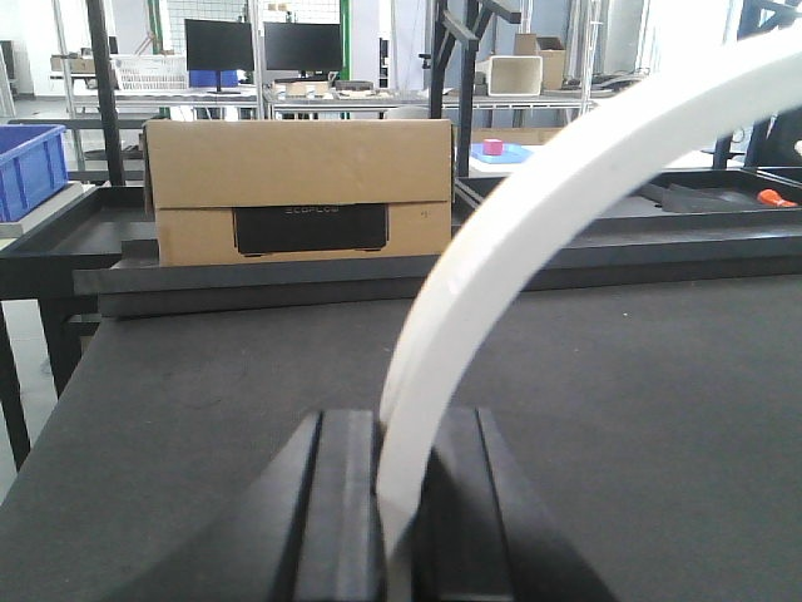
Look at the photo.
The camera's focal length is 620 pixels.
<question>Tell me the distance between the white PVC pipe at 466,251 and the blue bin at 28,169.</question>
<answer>163.0 cm</answer>
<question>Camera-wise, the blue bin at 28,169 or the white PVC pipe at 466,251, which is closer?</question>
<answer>the white PVC pipe</answer>
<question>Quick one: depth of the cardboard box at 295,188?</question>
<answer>93.0 cm</answer>
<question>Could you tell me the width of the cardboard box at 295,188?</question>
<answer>21.0 cm</answer>
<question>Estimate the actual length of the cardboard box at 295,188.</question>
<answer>45.1 cm</answer>
